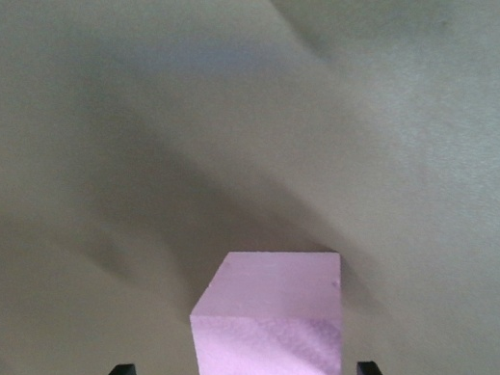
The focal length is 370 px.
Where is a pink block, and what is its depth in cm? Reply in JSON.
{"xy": [266, 320], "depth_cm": 14.0}
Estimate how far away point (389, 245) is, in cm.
18.8
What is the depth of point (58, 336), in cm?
24.0
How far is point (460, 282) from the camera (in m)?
0.19
